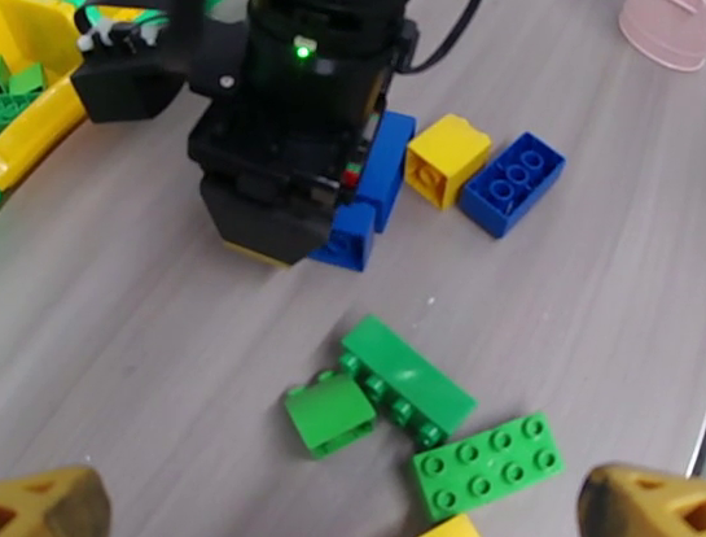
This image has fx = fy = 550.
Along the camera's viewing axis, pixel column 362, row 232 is 26.7 cm out.
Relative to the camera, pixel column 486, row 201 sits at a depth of 28.5 cm.
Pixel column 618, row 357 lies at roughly 26.2 cm from the camera.
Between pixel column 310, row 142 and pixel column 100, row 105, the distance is 10.7 cm.
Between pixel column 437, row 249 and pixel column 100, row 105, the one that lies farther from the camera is pixel column 437, row 249.
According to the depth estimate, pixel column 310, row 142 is 20.5 cm from the camera.
